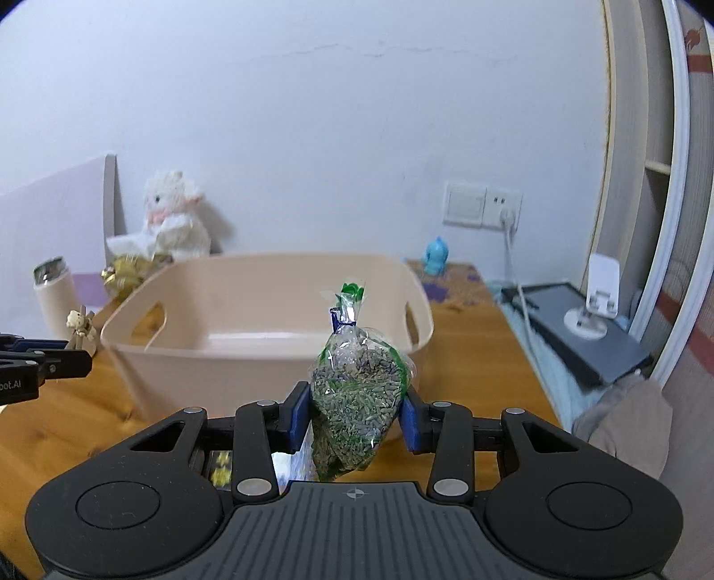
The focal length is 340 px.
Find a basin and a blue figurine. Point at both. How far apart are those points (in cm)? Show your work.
Basin: at (268, 259), depth ≈ 40.3 cm
Blue figurine: at (435, 257), depth ≈ 63.1 cm
Gap across the image ≈ 26.9 cm
Depth gap = 63.1 - 40.3 = 22.8 cm
Straight-line distance = √(gap across the image² + depth gap²) = √(26.9² + 22.8²) = 35.3 cm
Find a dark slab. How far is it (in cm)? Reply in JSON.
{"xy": [589, 339], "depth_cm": 51.0}
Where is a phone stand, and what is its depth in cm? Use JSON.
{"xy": [600, 290], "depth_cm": 47.6}
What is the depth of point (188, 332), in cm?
41.4
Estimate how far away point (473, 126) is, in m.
0.570
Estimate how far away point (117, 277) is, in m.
0.539
